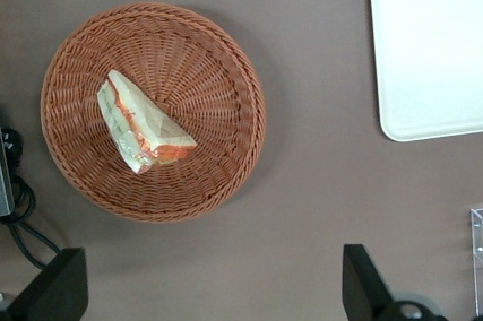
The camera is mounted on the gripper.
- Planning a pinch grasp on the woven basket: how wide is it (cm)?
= 29.0
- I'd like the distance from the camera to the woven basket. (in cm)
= 59.4
